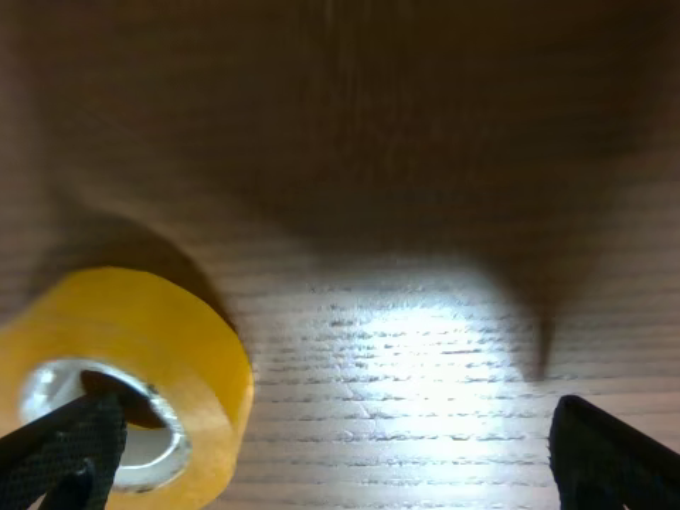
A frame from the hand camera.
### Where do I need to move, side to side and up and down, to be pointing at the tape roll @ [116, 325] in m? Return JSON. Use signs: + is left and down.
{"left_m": 0.04, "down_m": -0.02}

